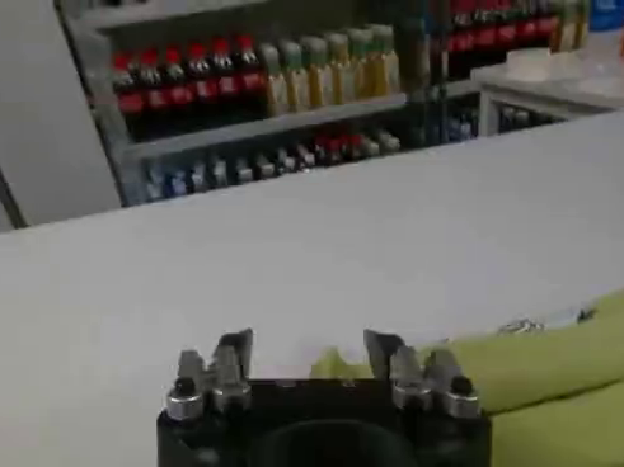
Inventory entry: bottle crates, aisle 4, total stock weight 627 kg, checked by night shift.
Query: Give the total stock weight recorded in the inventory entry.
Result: The recorded total stock weight is 627 kg.
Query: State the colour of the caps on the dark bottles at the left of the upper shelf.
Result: The caps are red.
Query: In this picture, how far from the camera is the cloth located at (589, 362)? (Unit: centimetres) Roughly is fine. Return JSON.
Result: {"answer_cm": 25}
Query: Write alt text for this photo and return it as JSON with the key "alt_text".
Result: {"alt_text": "Wrist-camera view of a gripper above a white table with yellow-green fabric, and shelves of bottles behind it"}
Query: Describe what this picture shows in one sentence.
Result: A black gripper is held over a white surface with yellow-green fabric on it, with shelves of bottled drinks in the background.
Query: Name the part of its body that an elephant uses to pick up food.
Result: An elephant uses its trunk to pick up food.
